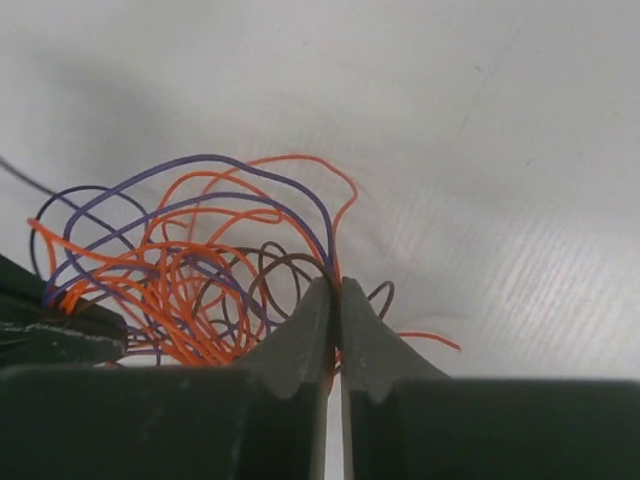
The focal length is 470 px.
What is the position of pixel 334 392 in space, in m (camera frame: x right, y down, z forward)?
(0.008, 0.074, 0.235)

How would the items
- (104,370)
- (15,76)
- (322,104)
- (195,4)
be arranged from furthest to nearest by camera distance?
(15,76) > (195,4) > (322,104) > (104,370)

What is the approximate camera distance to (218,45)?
259 millimetres

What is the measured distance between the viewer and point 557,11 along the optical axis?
0.699 feet

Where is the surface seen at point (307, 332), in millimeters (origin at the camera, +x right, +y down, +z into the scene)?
(-2, 19, 101)

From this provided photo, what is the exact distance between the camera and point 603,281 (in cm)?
20.5

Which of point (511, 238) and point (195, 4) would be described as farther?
point (195, 4)

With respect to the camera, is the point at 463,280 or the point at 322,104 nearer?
the point at 463,280

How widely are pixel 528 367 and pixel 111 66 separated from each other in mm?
274

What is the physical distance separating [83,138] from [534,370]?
0.271 m

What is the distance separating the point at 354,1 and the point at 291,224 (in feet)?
0.386

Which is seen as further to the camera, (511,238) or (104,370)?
(511,238)

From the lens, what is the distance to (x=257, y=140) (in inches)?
9.87

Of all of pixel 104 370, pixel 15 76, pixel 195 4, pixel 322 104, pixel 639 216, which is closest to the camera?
pixel 104 370

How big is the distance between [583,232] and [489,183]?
46 mm

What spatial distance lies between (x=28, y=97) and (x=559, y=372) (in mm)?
329

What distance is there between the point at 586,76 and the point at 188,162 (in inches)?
7.93

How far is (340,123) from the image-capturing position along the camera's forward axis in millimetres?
239

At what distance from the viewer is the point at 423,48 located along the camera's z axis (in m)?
0.229

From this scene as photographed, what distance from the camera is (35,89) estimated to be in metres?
0.290

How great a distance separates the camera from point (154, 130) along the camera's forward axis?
0.876 feet

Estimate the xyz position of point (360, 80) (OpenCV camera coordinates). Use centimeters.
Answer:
(2.1, -8.1, 23.7)

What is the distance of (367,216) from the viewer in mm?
234
